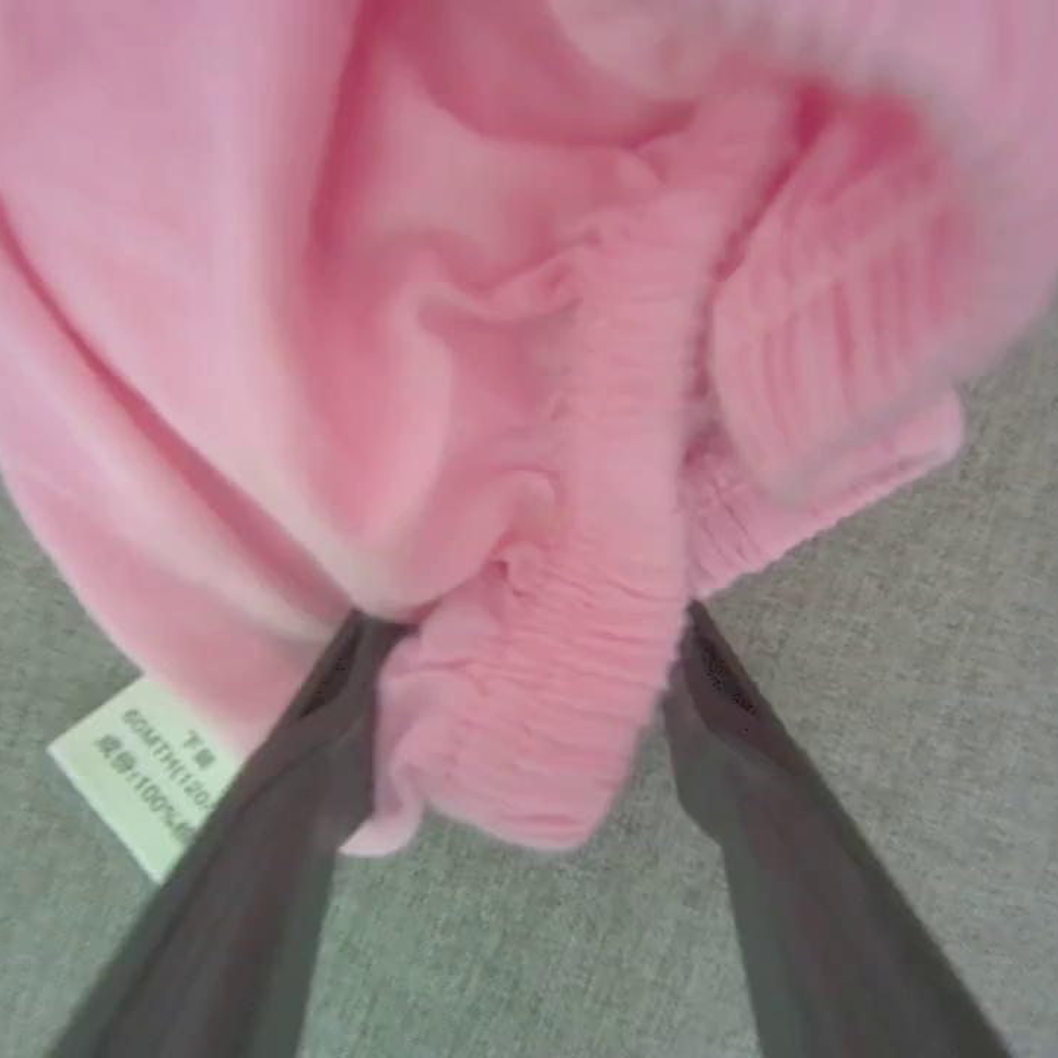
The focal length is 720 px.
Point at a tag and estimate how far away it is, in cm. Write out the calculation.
Location: (152, 769)
Edge pixels: (100, 817), (197, 723)
Span in pixels = sqrt((197 - 100)^2 + (817 - 723)^2) = 135 px
Real span ≈ 1.9 cm
Distance from the camera = focal length * real span / span in pixels = 720 * 1.9 / 135 = 10.1 cm
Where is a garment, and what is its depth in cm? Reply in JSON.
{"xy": [478, 303], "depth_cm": 9.1}
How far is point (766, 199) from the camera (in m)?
0.086
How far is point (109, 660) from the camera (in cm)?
10.0
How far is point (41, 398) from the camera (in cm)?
9.4
